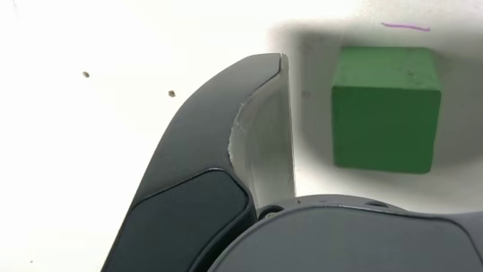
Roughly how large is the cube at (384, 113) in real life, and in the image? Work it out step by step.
Physical span ≈ 5.6 cm
Edge pixels: (382, 171), (388, 46)
Span in the image = sqrt((388 - 382)^2 + (171 - 46)^2) = 125 px
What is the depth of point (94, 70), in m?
0.21
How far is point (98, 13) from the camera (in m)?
0.19
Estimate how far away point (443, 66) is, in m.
0.16
